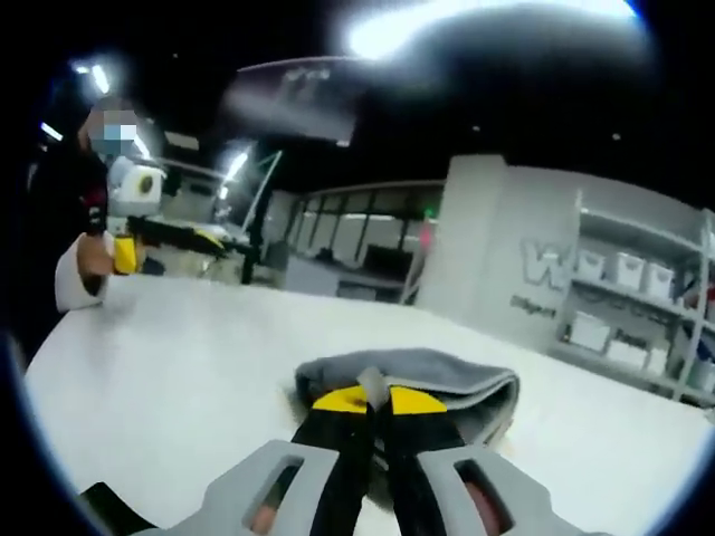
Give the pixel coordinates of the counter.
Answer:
(168, 369)

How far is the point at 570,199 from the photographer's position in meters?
1.864

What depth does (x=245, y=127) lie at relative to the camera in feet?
1.848

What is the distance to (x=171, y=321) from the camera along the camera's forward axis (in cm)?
25.5

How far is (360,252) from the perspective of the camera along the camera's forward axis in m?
4.690

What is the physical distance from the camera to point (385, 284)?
2.810 metres

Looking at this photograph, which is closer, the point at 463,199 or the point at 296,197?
the point at 463,199

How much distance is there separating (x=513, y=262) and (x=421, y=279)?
3.665 ft

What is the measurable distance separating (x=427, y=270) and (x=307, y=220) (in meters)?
4.278

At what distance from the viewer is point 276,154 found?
528mm

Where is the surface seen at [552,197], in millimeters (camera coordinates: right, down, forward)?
(2047, -926, 2022)

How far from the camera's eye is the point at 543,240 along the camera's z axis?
6.835 ft

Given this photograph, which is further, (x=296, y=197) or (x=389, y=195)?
(x=296, y=197)

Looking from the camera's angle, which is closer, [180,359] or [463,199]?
[180,359]

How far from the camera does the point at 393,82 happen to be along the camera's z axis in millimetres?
1926

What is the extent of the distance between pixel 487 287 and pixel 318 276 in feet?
6.078

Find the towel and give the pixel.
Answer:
(430, 385)

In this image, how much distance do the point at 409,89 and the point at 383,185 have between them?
8.481ft

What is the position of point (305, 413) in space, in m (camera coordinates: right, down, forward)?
(-0.066, 0.132, 0.197)
